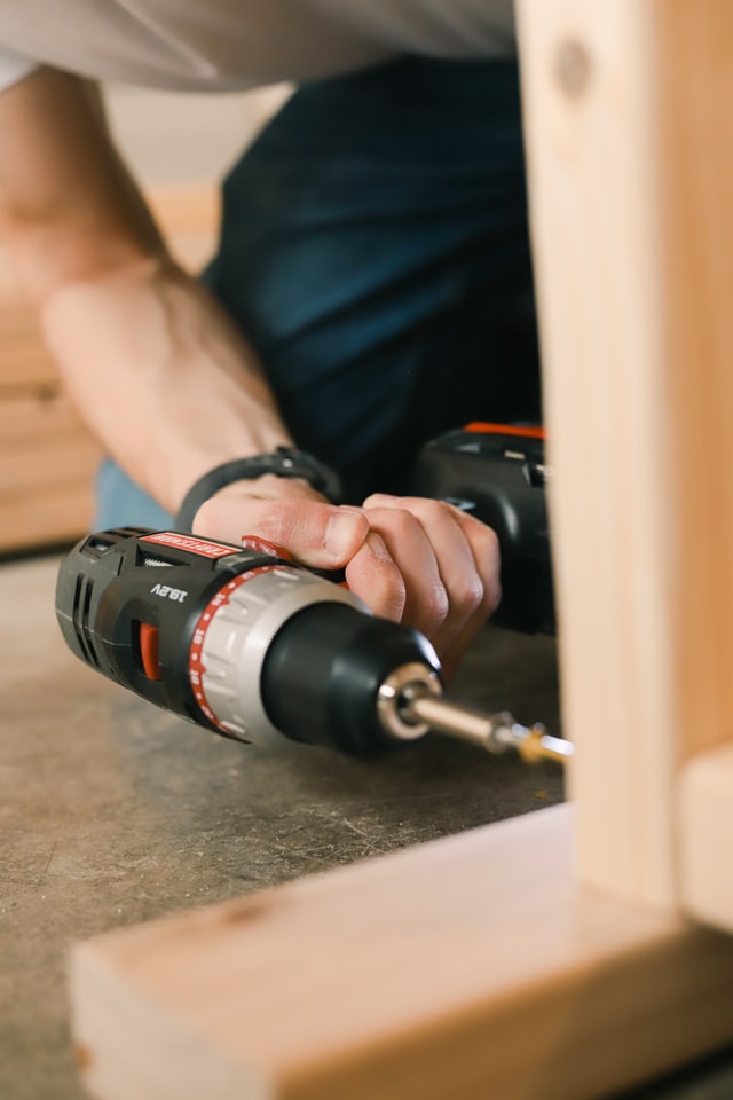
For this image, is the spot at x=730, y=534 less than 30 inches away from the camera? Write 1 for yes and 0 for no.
1
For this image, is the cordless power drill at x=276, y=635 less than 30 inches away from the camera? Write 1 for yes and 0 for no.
1
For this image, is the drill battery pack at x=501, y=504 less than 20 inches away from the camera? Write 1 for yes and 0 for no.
0
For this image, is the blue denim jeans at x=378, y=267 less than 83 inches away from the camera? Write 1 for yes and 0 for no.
1
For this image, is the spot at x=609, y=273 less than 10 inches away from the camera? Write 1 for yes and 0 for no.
0
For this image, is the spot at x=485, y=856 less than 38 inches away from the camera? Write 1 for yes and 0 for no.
1
